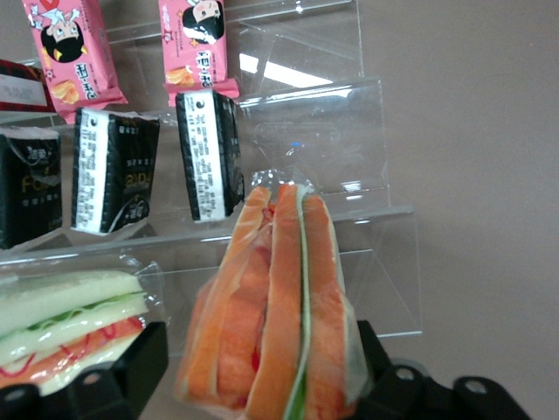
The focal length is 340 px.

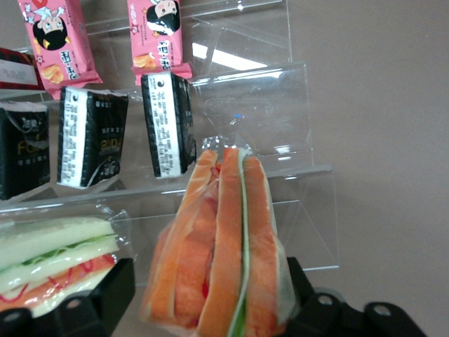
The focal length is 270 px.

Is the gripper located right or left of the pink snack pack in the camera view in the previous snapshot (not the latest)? Right.
